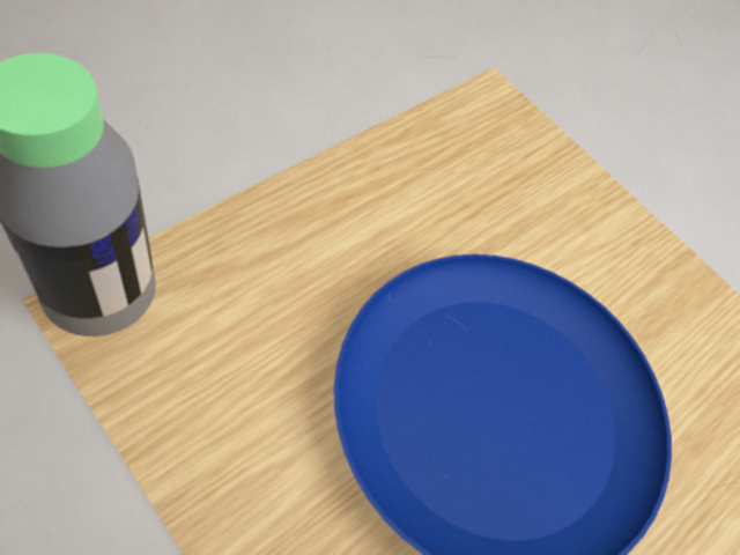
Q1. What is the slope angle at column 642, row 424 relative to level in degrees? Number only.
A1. 30

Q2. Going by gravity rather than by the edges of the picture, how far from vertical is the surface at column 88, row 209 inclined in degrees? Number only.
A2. 23

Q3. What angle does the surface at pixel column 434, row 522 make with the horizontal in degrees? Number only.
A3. 22

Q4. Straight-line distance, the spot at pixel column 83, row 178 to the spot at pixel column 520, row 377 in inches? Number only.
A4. 7.0

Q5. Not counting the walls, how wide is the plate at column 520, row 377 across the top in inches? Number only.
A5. 5.0

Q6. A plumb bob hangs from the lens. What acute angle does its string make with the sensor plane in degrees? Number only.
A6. 57

